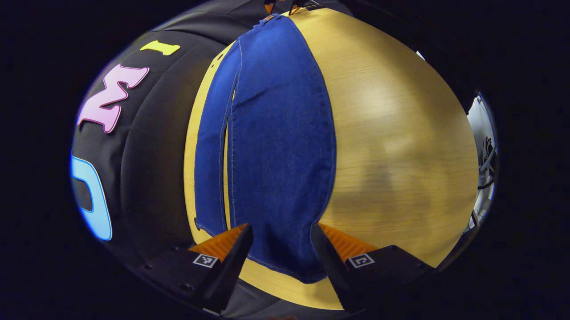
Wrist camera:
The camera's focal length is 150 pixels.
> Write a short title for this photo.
Folded garment on a table
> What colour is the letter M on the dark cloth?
The letter M is pink.
> Please report the distance between the lens and the jeans near x=276, y=146.
About 184 mm
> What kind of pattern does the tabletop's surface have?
The tabletop has a fine wood-grain pattern.
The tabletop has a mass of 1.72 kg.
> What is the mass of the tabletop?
1.72 kg
> Tell me how far into the scene the point at x=363, y=210 sits, measured from the camera.
About 120 mm
